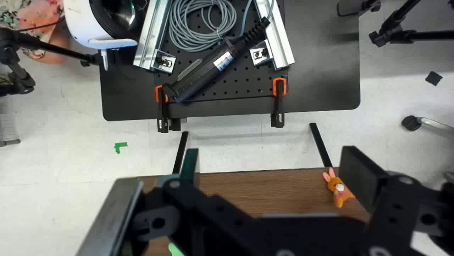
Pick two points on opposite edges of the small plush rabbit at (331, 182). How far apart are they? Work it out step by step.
Physical size: about 8.4 cm
Edges: (323, 172), (344, 200)
Size in the image = sqrt((344 - 323)^2 + (200 - 172)^2) = 35 px
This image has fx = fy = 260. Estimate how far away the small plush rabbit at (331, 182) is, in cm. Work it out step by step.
Distance from the camera = focal length * physical size / size in the image = 260 * 8.4 / 35 = 62.4 cm
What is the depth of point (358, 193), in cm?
14.0
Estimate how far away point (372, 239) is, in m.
0.074
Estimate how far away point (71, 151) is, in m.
1.485
